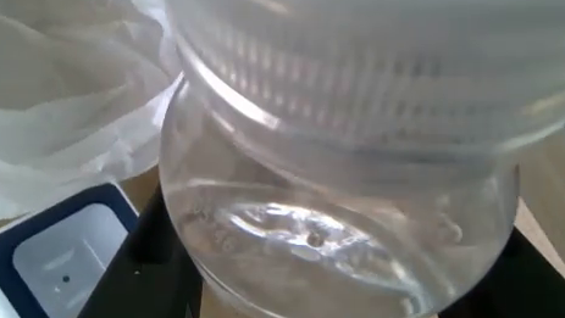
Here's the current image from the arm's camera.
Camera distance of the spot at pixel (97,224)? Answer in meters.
I'd say 0.262 meters.
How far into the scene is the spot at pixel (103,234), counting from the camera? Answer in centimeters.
I'd estimate 26.3 centimeters.
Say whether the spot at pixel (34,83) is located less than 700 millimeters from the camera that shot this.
Yes.
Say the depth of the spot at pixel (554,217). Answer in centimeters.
I'd estimate 20.8 centimeters.
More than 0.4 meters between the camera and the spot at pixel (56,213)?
No.
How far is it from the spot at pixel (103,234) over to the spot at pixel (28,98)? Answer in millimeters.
approx 151 millimeters
